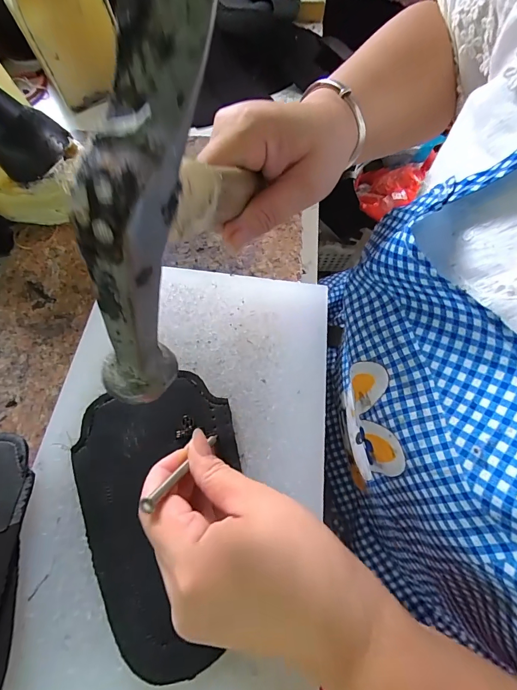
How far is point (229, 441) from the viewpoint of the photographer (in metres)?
0.257

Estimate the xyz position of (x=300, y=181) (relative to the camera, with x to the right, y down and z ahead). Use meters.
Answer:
(0.021, -0.088, 0.186)

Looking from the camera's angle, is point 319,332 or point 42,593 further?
point 319,332

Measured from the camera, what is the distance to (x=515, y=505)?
150 millimetres

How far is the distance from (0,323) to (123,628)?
26.1 cm

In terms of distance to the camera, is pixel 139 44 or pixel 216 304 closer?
pixel 139 44

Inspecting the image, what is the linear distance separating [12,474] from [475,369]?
0.921 feet

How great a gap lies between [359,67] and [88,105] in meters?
0.449

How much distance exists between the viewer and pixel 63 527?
23.4cm

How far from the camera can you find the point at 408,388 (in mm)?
199

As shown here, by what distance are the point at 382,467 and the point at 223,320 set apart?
15.1 cm

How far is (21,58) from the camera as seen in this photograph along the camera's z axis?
1.815ft

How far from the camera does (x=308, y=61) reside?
1.889 ft

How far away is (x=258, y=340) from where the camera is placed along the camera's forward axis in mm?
289

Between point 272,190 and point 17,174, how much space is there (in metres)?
0.288

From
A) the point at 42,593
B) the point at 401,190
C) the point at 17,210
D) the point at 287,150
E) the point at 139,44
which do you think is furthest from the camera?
the point at 401,190

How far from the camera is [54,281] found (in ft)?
1.115

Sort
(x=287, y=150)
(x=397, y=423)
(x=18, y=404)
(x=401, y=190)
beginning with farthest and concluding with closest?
1. (x=401, y=190)
2. (x=18, y=404)
3. (x=397, y=423)
4. (x=287, y=150)

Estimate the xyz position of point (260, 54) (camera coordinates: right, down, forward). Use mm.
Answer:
(3, -475, 540)

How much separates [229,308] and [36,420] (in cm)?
17.9

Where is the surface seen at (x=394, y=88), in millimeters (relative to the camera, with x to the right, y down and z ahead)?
(90, -173, 232)

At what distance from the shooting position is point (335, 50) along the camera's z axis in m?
0.578

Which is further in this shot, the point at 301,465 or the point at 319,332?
the point at 319,332
